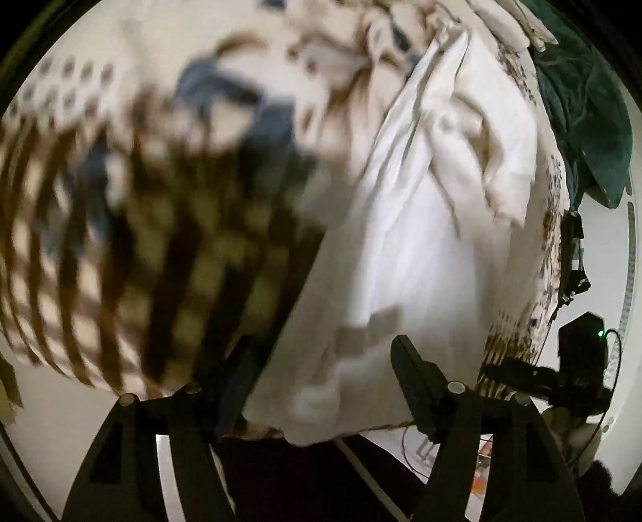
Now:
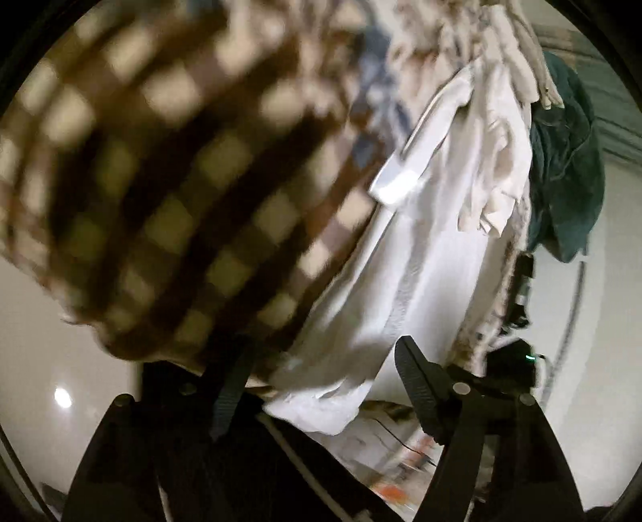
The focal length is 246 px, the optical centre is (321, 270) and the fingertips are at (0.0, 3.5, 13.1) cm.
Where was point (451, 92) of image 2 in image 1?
[400, 108]
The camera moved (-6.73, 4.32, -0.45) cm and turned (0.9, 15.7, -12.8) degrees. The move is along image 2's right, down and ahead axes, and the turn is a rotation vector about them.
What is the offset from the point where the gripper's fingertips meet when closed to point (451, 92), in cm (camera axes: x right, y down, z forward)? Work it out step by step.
Match in image 1: (400, 108)
Lens distortion: too large to triangulate
Depth by eye: about 12.1 cm
Right of the camera: about 9.2 cm
Down from the camera: about -12.6 cm
From the fingertips = (right, down, depth) - fingertips = (9.2, -12.6, 12.1) - (0.0, 3.5, 13.1) = (9.2, -16.1, -1.0) cm
Between the fingers? no
